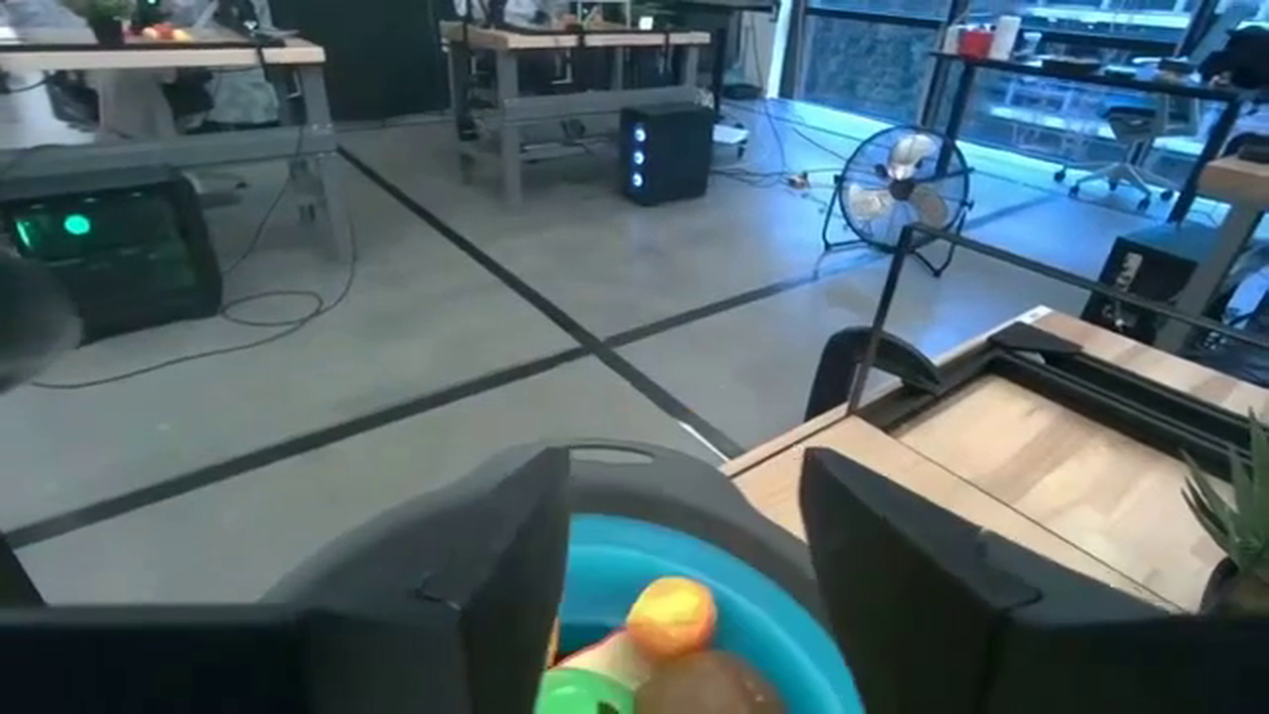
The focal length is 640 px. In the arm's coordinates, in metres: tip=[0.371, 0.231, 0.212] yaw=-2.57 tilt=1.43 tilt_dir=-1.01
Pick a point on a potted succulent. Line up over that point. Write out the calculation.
Potted succulent: at (1236, 522)
Going straight down, the gripper lands: below the picture
Offset right in the picture ≈ 0.275 m
Offset up in the picture ≈ 0.139 m
Picture right, in the arm's axes = (cos(yaw), sin(yaw)) = (cos(-2.57), sin(-2.57)) = (-0.841, -0.541)
Picture up, in the arm's axes = (-sin(yaw), cos(yaw)) = (0.541, -0.841)
Move = offset right * picture right + offset up * picture up = 0.275 * (-0.841, -0.541) + 0.139 * (0.541, -0.841) = (-0.156, -0.266) m
Goal = tip + move = (0.371, 0.231) + (-0.156, -0.266) = (0.215, -0.035) m
Distance to move = sqrt((-0.156)^2 + (-0.266)^2) = 0.308 m
Lined up already (within 0.02 m)? 0.308 >= 0.02, so no
